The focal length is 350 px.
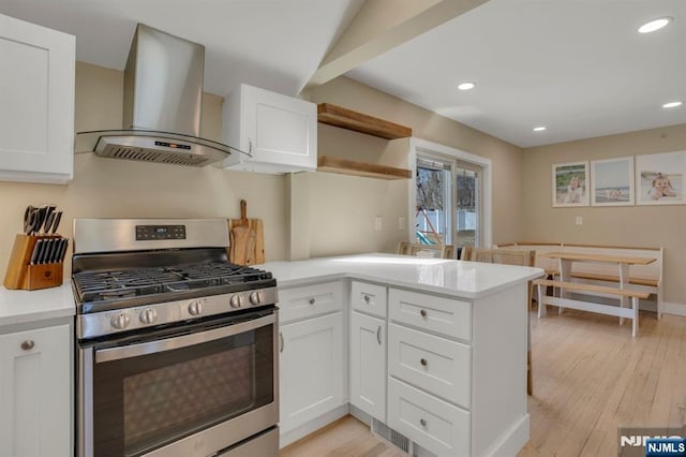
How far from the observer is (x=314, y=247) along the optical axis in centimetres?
269

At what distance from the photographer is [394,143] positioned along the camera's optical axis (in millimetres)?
3277

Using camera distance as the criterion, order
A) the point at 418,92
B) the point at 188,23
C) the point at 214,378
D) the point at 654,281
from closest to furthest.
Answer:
the point at 214,378
the point at 188,23
the point at 418,92
the point at 654,281

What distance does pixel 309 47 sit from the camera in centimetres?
211

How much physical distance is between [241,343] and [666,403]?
270 cm

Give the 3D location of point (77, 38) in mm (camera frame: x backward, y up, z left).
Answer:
(-1633, 888, 1238)

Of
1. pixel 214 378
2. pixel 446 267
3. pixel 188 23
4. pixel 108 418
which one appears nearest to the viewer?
pixel 108 418

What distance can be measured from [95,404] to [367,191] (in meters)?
2.34

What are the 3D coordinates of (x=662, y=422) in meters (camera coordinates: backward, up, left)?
(-2.06, -1.14, -1.89)

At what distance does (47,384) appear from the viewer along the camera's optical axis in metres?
1.16

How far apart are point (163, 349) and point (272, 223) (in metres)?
1.27

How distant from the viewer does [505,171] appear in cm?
510

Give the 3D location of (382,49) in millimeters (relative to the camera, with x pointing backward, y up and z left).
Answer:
(-2070, 1056, -231)

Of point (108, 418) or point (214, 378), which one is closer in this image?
point (108, 418)

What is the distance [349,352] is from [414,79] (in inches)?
87.6

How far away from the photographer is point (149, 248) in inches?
72.8

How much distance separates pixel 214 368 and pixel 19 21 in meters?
1.53

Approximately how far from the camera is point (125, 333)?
1.23 m

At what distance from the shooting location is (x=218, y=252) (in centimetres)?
209

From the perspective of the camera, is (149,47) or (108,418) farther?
(149,47)

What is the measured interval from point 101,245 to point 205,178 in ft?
2.21

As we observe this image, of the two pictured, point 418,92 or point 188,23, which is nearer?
point 188,23

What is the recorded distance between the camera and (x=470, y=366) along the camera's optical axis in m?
1.48
